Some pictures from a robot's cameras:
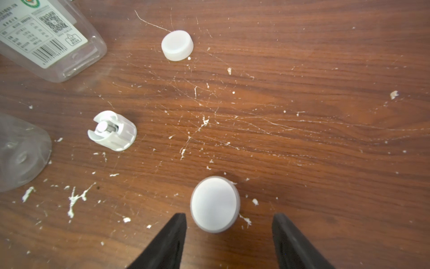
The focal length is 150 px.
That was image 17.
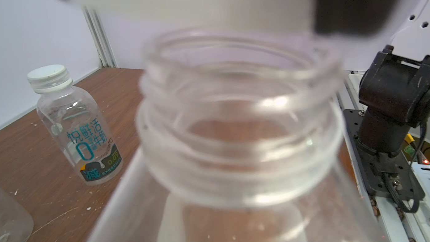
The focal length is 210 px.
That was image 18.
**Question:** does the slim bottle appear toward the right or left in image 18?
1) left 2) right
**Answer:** 1)

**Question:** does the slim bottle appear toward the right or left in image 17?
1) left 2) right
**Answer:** 1)

